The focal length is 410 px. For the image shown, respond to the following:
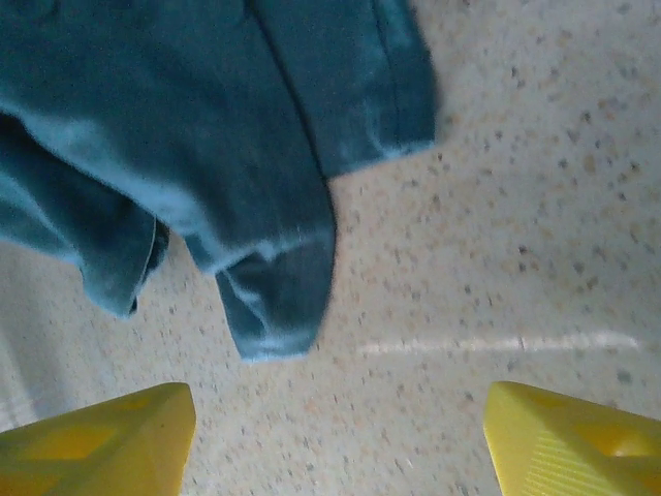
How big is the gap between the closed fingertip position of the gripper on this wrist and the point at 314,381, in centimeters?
8.9

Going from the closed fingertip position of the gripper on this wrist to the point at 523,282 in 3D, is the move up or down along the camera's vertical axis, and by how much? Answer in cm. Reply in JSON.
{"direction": "up", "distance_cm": 2.6}

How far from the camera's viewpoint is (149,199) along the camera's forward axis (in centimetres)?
13.8

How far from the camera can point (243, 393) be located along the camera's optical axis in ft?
0.692

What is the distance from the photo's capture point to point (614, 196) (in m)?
0.099

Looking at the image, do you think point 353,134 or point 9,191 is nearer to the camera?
point 353,134

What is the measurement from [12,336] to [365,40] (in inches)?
17.65

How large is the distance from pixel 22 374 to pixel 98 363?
193 mm

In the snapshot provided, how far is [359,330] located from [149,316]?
144mm

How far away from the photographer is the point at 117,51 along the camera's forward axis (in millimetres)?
124

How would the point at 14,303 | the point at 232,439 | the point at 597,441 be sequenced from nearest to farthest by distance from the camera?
the point at 597,441 → the point at 232,439 → the point at 14,303

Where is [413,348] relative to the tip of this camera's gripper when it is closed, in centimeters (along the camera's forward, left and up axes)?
(5.1, -2.8, 0.0)

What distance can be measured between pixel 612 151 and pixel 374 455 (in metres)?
0.144

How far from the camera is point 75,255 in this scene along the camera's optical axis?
168 millimetres

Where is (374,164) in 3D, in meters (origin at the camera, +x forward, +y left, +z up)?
(0.130, -0.014, 0.028)

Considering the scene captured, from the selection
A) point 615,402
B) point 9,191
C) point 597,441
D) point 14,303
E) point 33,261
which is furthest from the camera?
point 14,303

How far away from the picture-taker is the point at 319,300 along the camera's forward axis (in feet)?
0.517

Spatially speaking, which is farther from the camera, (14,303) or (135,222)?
(14,303)

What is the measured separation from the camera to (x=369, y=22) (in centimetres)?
11.3

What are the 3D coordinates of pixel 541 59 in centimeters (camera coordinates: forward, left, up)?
(9.8, -5.1, 4.7)

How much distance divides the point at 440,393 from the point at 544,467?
7.8 cm

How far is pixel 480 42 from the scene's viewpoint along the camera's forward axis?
0.339 ft

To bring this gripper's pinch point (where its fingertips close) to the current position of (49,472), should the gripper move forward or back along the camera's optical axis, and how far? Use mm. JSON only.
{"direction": "back", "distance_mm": 35}

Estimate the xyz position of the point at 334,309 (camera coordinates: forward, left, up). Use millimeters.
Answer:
(158, -1, -22)

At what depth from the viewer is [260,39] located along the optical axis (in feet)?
0.420

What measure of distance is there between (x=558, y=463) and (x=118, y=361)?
287mm

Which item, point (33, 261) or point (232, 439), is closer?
point (232, 439)
